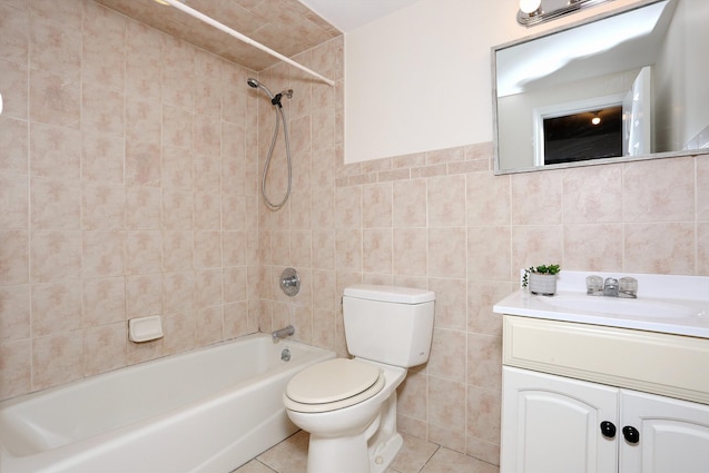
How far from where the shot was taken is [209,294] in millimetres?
2127

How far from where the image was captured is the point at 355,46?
195 centimetres

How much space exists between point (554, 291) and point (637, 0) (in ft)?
3.62

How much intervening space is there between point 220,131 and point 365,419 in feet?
6.10

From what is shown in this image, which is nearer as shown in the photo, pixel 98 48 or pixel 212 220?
pixel 98 48

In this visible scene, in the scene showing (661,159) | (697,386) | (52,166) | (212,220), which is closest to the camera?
(697,386)

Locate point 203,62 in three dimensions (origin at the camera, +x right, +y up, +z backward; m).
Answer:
(-0.93, 1.06, -2.09)

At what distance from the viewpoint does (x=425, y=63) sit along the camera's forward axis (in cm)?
170

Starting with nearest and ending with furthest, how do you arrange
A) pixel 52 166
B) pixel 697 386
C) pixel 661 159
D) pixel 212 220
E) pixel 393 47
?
pixel 697 386 < pixel 661 159 < pixel 52 166 < pixel 393 47 < pixel 212 220

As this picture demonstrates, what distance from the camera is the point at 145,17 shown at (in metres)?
1.77

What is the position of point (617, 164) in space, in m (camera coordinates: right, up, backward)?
(0.98, 0.27, -1.28)

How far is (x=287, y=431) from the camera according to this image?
1.74 metres

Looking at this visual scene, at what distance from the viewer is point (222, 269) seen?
7.19ft

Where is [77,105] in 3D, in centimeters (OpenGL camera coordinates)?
(-130, 62, -160)

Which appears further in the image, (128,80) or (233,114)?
(233,114)

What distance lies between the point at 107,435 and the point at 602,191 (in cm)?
197

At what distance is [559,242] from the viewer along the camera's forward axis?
1.39 meters

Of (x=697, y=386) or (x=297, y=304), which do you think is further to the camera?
(x=297, y=304)

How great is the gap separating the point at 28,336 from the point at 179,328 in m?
0.65

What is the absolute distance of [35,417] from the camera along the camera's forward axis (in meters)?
1.40

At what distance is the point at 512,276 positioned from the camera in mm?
1480

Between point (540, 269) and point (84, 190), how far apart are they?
2.05 metres

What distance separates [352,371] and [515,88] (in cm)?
141
